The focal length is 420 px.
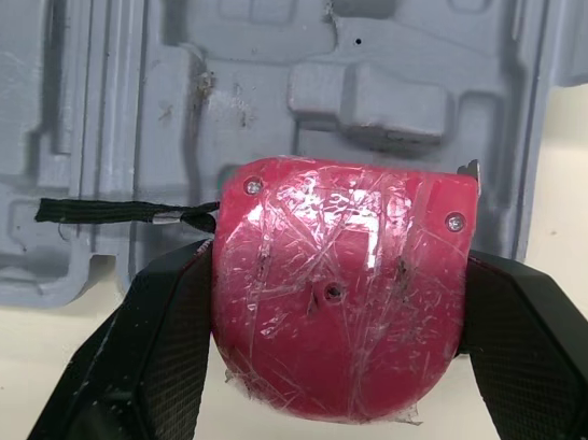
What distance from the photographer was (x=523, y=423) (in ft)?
0.221

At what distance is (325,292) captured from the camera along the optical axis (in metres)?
0.089

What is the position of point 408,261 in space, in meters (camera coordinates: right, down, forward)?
(0.025, 0.009, 0.090)

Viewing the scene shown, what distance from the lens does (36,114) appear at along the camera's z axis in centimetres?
13.6

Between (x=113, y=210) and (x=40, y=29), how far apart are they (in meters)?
0.062

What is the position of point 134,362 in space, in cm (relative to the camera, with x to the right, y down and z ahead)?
(-2.3, 2.0, 6.1)

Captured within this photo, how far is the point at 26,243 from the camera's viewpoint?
0.145 m

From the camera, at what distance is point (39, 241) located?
144mm

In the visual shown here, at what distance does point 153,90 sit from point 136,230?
1.73 inches

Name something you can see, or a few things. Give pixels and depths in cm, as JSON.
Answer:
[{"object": "pink tape measure", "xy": [335, 288], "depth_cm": 8.9}]

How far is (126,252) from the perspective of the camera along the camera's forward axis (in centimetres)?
13.2

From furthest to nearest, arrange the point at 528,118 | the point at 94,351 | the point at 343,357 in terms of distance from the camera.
the point at 528,118 > the point at 343,357 > the point at 94,351

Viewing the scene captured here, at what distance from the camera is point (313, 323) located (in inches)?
3.48

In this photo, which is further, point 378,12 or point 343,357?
point 378,12

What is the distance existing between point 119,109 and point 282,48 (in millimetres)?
54

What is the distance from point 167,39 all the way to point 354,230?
8.8 centimetres

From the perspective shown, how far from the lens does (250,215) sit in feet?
0.305

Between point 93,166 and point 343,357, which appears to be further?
point 93,166
